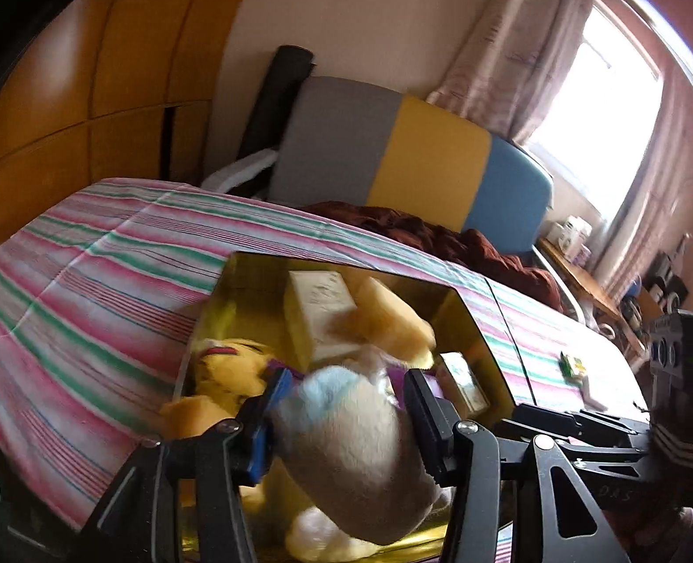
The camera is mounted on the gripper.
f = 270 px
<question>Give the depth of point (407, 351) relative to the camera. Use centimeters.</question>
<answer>20.1</answer>
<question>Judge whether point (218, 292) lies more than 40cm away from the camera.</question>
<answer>Nope</answer>
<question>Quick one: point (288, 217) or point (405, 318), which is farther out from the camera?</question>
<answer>point (288, 217)</answer>
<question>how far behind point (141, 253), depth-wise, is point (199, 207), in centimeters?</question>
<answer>13.0</answer>
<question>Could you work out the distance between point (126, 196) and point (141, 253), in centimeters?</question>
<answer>25.2</answer>
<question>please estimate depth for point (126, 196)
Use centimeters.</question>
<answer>40.4</answer>
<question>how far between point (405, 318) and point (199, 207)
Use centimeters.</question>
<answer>41.7</answer>
